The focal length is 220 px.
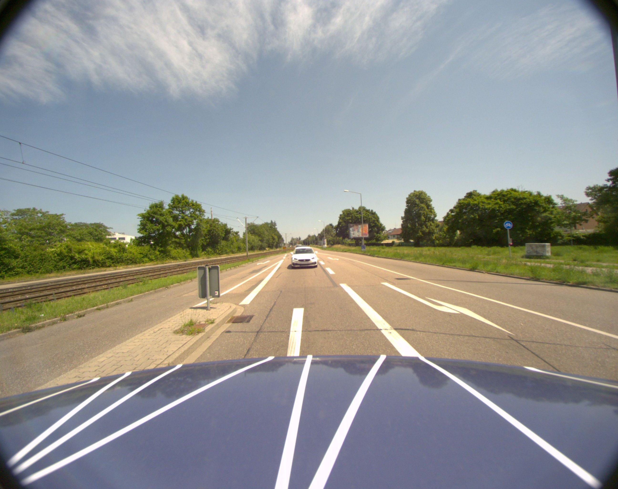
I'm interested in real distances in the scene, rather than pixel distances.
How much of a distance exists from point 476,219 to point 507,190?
743cm

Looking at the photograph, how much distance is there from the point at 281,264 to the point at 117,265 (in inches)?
787

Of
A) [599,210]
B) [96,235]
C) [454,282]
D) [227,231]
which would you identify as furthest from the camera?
[96,235]

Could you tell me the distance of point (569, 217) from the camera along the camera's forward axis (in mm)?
27918

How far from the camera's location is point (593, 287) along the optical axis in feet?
22.1

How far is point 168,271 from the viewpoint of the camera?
65.3ft

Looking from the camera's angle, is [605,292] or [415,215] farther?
[415,215]

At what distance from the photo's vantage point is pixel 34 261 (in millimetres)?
17742

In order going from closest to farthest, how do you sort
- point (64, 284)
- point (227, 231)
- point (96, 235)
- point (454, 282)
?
point (454, 282)
point (64, 284)
point (227, 231)
point (96, 235)

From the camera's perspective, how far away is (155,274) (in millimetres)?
17861

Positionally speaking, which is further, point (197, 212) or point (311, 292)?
point (197, 212)

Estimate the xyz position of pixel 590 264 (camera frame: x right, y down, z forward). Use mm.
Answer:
(15410, 962, 11937)

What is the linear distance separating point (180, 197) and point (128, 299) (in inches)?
1431

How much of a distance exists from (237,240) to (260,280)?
54430 mm

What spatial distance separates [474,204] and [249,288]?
4240 cm

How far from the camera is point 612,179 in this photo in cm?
2577

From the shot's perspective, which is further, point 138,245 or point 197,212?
point 197,212

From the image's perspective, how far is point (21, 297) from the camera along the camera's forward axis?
10077 millimetres

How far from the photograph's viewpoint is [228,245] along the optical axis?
55026 mm

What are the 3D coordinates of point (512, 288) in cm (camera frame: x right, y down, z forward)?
(710, 145, 762)

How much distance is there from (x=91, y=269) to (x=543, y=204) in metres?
59.1

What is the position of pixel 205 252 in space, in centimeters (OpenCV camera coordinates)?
(-2225, 122, 4630)

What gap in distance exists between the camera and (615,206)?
28.3 meters
